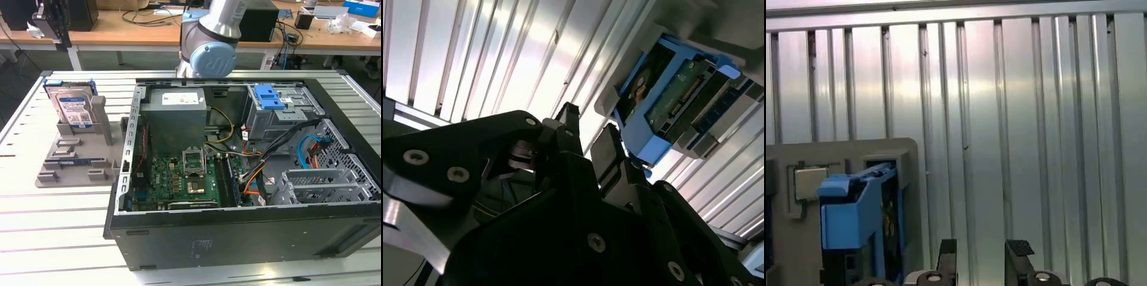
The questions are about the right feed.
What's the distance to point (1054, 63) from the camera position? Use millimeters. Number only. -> 354
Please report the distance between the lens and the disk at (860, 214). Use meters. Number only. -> 0.207
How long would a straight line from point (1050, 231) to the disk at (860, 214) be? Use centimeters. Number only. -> 22.5
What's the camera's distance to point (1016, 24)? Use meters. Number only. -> 0.352
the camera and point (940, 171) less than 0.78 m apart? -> Yes
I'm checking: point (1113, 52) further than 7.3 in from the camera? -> Yes
